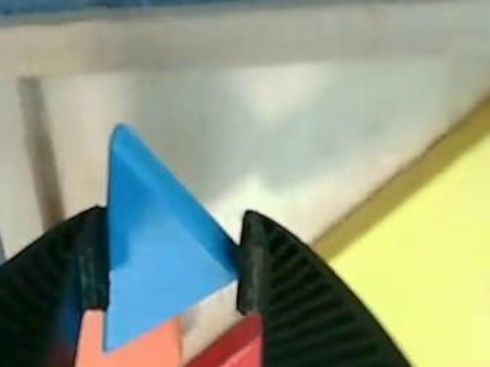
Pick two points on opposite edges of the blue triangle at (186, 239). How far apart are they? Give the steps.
Real size ≈ 2.2 cm
Endpoints: (109, 238), (232, 241)
Apparent size = √((232 - 109)² + (241 - 238)²) = 123 px
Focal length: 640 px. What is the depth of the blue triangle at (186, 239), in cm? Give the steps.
Distance = focal length · real size / apparent size = 640 · 2.2 / 123 = 11.4 cm
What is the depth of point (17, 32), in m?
0.114
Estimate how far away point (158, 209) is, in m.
0.112
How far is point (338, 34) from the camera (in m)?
0.111
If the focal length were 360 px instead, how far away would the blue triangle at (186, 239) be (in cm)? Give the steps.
Distance = focal length · real size / apparent size = 360 · 2.2 / 123 = 6.4 cm
